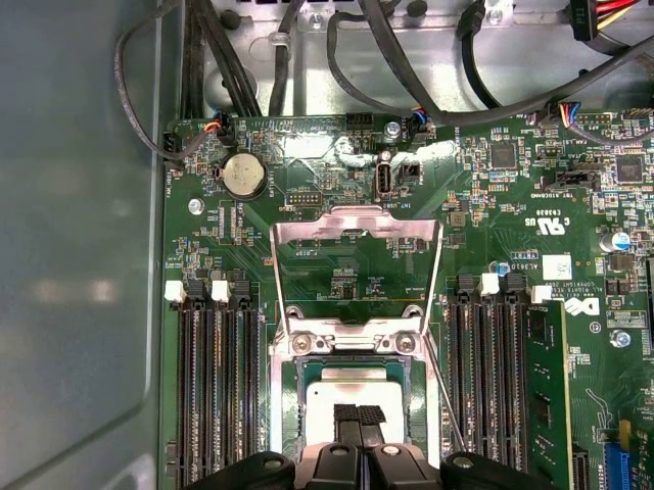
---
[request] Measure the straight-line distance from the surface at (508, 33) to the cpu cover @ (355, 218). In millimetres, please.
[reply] 151
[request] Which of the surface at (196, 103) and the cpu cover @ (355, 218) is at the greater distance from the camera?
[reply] surface at (196, 103)
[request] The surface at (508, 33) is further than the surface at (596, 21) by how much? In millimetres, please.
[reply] 49
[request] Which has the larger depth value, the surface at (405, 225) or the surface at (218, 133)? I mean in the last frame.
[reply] surface at (218, 133)
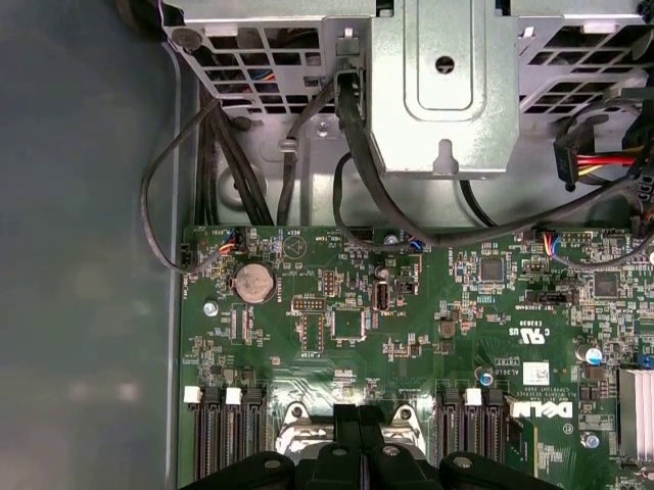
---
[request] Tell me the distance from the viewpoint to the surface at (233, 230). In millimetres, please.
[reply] 198
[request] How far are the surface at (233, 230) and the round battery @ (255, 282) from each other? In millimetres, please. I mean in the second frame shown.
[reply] 29
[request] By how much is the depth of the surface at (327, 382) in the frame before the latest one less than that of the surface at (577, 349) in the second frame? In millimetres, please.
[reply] 27
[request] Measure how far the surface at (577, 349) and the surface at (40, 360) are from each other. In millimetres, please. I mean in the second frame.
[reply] 230
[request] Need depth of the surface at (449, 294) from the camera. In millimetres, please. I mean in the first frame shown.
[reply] 185
